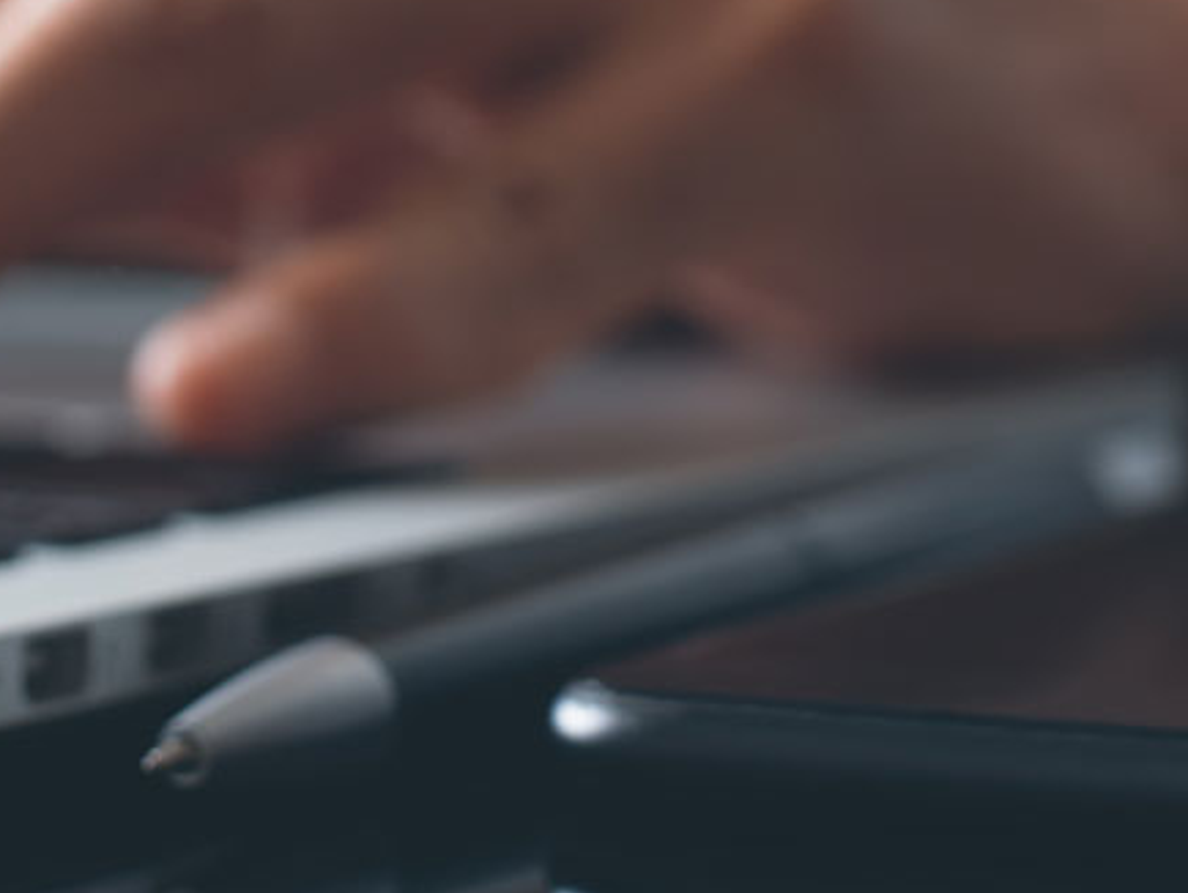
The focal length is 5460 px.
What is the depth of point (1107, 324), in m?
0.762
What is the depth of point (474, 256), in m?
0.630
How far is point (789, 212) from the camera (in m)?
0.700
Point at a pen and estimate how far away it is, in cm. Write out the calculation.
Location: (661, 601)
Edges: (143, 765), (1186, 445)
Apparent size = sqrt((1186 - 143)^2 + (765 - 445)^2) = 1091 px
Physical size: about 11.3 cm
Depth = focal length * physical size / apparent size = 5460 * 11.3 / 1091 = 56.6 cm
